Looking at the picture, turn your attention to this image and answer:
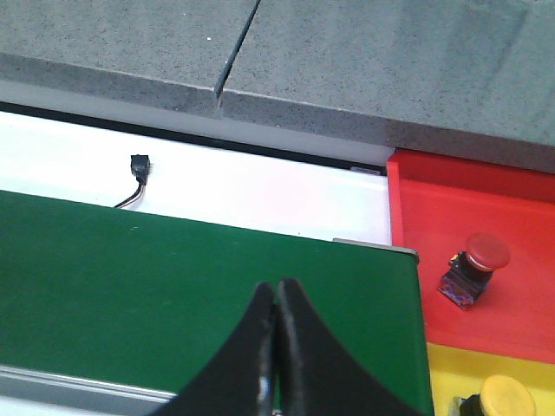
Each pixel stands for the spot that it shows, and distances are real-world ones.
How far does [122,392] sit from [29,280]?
11.8 centimetres

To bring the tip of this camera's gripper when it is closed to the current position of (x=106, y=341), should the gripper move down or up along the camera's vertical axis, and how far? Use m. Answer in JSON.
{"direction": "down", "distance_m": 0.071}

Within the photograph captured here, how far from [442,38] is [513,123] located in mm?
198

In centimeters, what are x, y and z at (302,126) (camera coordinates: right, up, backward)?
(3.2, 8.5, -50.3)

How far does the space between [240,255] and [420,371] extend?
0.541ft

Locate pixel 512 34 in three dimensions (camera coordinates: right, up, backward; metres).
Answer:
(0.361, 0.249, -0.653)

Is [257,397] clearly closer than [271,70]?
Yes

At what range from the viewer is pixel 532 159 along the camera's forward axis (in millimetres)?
487

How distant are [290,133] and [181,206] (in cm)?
16.2

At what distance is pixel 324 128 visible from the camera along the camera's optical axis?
0.50 m

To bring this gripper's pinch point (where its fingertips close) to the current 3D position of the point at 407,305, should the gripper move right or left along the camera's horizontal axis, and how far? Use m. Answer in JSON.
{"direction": "right", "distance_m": 0.105}

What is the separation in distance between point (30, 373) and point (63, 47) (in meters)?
0.38

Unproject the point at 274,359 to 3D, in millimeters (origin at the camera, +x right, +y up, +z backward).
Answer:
(0, -31, -83)

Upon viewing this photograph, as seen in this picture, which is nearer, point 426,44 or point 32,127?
point 32,127

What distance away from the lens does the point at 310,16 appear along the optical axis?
63.2cm

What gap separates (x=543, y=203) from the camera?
538 mm

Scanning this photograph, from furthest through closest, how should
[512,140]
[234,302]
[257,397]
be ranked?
[512,140] → [234,302] → [257,397]

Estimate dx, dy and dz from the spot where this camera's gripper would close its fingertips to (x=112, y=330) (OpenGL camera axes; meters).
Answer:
(-0.121, -0.065, -0.197)

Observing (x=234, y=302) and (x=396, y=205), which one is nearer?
(x=234, y=302)

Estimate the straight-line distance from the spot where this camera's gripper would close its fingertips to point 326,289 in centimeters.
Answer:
24.3

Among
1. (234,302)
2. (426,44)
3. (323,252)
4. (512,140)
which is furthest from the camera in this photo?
(426,44)

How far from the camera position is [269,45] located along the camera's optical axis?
22.15 inches

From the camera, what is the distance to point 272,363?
0.08 meters

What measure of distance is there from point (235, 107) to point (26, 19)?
11.80 inches

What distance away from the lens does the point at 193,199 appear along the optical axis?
1.619ft

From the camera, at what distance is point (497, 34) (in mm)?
648

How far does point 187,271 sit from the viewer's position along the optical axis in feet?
1.15
